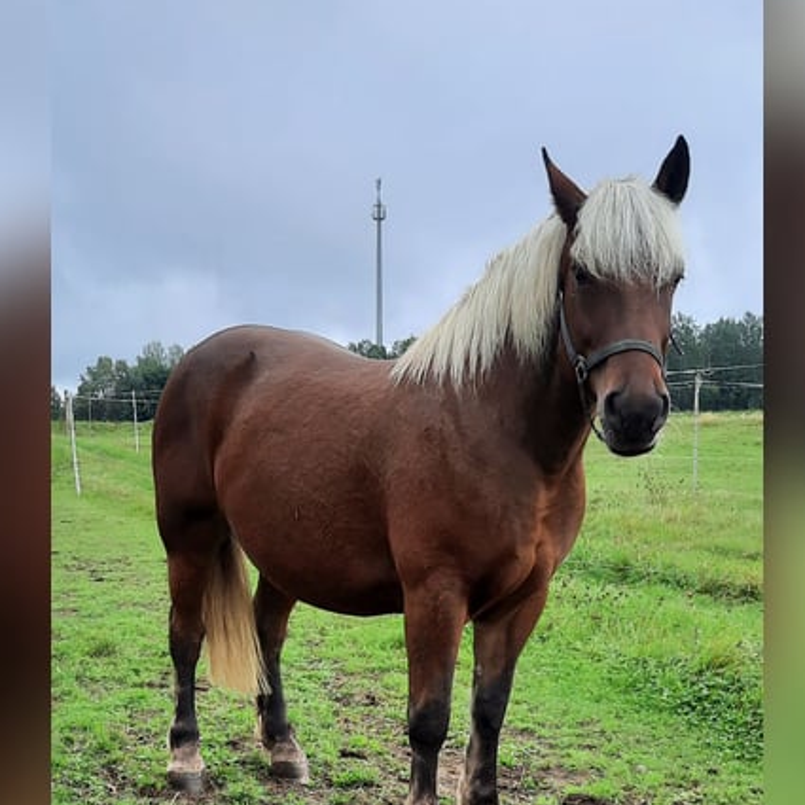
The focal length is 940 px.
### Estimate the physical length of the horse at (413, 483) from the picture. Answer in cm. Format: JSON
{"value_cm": 215.0}

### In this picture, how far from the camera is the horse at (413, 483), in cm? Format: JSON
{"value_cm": 241.5}

